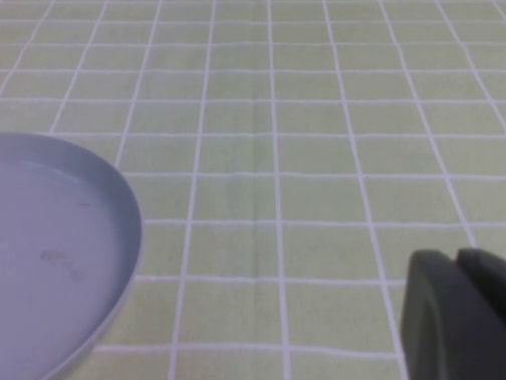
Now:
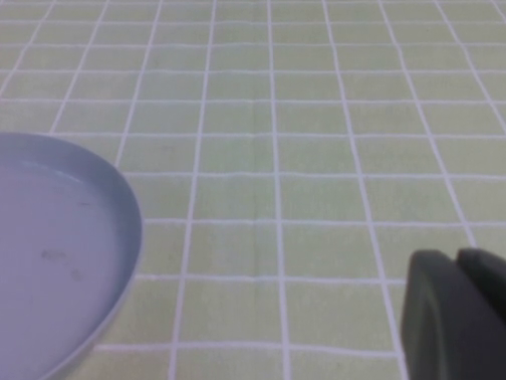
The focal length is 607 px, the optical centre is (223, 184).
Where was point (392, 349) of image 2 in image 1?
[392, 350]
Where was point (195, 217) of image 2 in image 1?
[195, 218]
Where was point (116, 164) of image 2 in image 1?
[116, 164]
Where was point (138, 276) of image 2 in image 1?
[137, 277]
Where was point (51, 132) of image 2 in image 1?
[51, 132]
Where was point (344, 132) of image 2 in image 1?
[345, 132]
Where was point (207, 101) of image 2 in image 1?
[207, 100]
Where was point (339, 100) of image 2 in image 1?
[339, 99]
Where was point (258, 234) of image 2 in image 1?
[258, 235]
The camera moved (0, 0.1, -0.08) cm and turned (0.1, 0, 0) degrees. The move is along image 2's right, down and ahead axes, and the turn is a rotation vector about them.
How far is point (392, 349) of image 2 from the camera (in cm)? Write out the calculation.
In image 1: (392, 350)
Lens distortion: small
With the camera's turn undone = (392, 350) rotated by (-0.1, 0, 0) degrees = (392, 351)
Disparity in y = 351 - 349 = 2 px, too small to triangulate
Depth ≈ 26.8 cm
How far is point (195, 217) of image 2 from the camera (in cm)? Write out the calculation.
In image 1: (195, 218)
Lens distortion: small
With the camera's turn undone = (195, 218) rotated by (-0.1, 0, 0) degrees = (195, 219)
Disparity in y = 219 - 217 = 2 px, too small to triangulate
Depth ≈ 33.8 cm
